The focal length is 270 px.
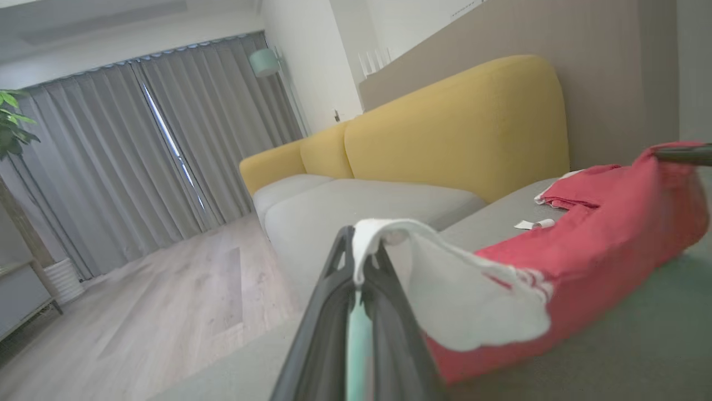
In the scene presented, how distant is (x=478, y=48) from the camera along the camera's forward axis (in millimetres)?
995

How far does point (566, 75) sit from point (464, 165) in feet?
1.264

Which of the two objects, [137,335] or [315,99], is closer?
[137,335]

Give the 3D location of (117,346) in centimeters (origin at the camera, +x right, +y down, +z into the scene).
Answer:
(-119.1, 67.2, 129.5)

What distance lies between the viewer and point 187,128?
313.0 centimetres

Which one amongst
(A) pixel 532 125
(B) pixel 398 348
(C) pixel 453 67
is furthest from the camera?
(C) pixel 453 67

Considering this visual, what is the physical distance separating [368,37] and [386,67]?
51.3cm

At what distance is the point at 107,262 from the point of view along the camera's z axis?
2974mm

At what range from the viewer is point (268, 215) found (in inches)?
56.18

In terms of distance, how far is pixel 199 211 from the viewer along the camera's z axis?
3.301m

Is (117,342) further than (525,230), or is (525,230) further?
(117,342)

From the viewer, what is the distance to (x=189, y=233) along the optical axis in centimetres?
328.7

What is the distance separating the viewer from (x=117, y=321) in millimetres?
1581

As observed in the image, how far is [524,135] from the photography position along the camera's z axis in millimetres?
730

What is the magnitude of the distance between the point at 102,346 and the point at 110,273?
205.5 centimetres

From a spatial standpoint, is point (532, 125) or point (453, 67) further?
point (453, 67)

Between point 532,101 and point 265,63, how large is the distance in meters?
2.854

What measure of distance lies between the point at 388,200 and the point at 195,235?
10.526 ft

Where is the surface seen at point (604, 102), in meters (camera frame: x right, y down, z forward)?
(0.687, -0.305, 0.720)

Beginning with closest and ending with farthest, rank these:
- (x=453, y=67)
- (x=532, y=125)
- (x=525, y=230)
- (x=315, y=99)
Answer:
(x=525, y=230) < (x=532, y=125) < (x=453, y=67) < (x=315, y=99)

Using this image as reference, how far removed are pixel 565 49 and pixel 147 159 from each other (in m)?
3.741

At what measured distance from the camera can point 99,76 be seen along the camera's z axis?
273.8cm

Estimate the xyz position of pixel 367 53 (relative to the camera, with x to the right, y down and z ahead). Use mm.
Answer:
(81, -1080, 1832)
